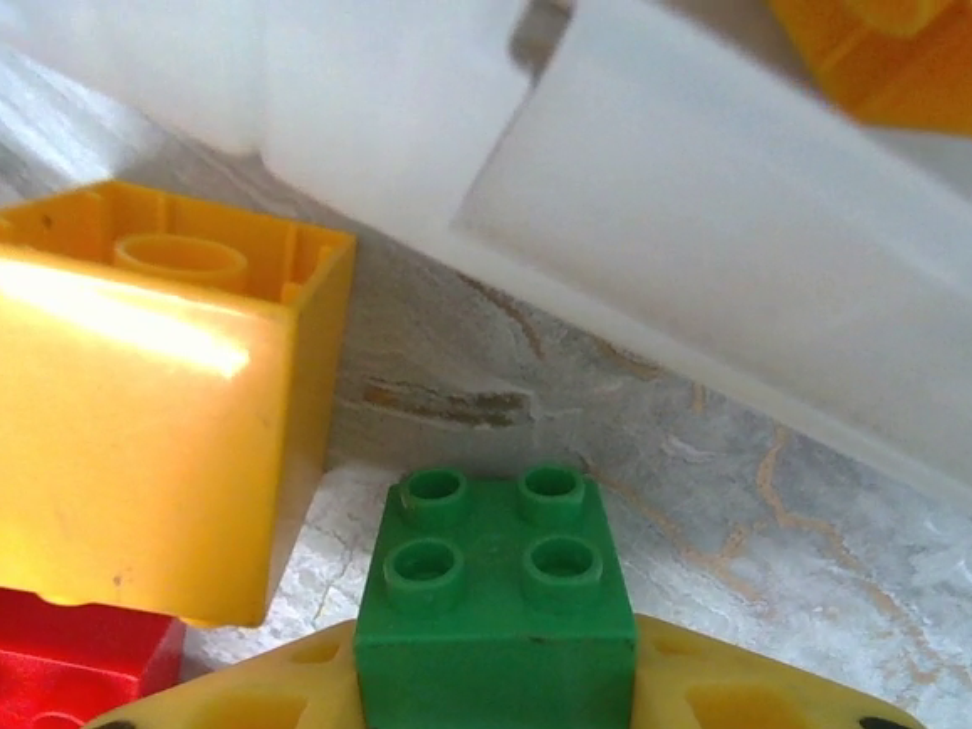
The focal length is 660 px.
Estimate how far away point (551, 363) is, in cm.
9.3
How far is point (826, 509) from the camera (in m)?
0.104
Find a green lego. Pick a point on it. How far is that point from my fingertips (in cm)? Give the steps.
Where the fingertips would meet: pixel (496, 652), depth ≈ 9.3 cm
Green lego: pixel (496, 629), depth ≈ 7.2 cm
Ahead = object depth - fingertip depth = 7.2 - 9.3 = -2.1 cm
Right of the fingertips ≈ 0.0 cm
Down from the fingertips ≈ -1.1 cm
Straight-line distance = √(ahead² + right² + down²) = √((-2.1)² + 0.0² + (-1.1)²) = 2.4 cm
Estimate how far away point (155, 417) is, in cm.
6.0
